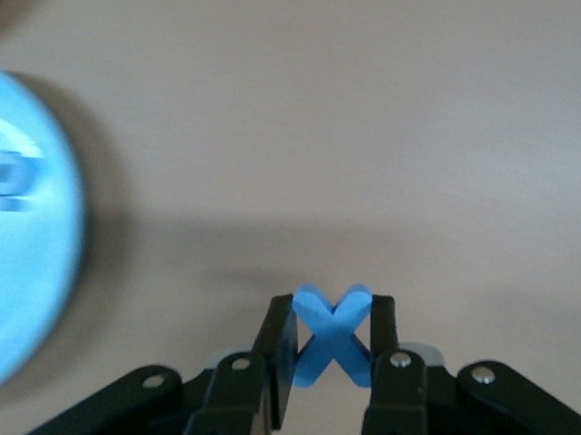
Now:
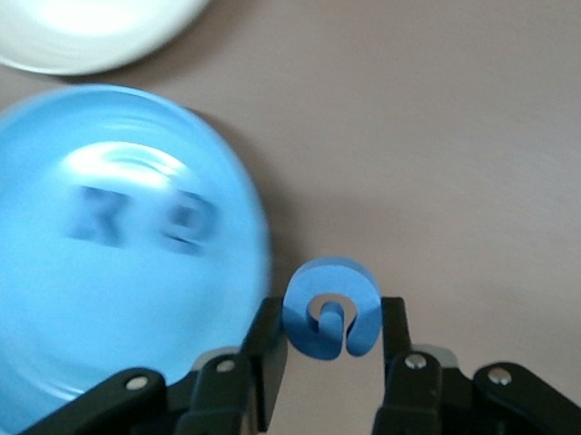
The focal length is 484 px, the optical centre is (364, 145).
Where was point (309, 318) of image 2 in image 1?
moved
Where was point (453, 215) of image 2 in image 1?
[226, 131]
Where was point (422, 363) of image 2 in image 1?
on the gripper
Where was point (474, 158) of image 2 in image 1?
[239, 75]
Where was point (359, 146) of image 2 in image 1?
[131, 82]
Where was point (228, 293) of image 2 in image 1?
[16, 242]
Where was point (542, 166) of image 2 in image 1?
[304, 71]
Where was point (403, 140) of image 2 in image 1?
[171, 69]
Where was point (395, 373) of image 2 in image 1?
on the gripper
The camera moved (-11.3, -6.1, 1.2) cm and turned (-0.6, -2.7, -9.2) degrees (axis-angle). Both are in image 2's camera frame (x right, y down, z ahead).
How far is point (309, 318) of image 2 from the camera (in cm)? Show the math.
Match in image 1: it moved, so can't triangulate
Depth by eye ≈ 15.0 cm
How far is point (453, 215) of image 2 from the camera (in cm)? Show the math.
Match in image 1: (226, 131)
Lens distortion: small
With the camera's turn undone = (226, 131) rotated by (0.6, 2.7, 9.2) degrees = (255, 106)
Shift in x = 255 − 453 = -198 px
Pixels from centre = 255 − 364 = -109 px
Depth = (focal length × move right − pixels from centre × move ahead) ÷ shift = (484 × (-11.3) − (-109) × 1.2) ÷ (-198) = (-5469.2 − (-130.8)) ÷ (-198) = -5338.4 ÷ (-198) = 27.0 cm
